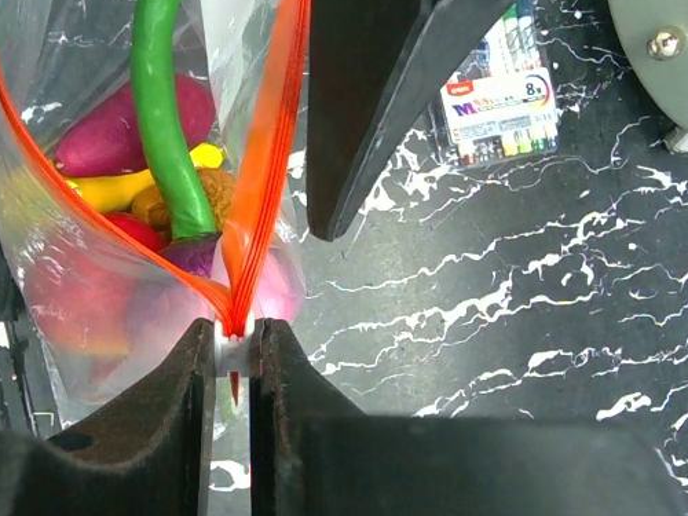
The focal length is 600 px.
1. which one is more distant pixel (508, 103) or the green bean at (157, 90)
The more distant is pixel (508, 103).
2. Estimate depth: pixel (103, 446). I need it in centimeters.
7.1 centimeters.
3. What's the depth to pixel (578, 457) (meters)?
It's 0.035 meters away.
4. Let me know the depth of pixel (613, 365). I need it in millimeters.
Looks like 487 millimeters.
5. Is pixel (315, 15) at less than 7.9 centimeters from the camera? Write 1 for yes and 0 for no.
0
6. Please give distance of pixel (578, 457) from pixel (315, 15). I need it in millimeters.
Just about 130 millimeters.
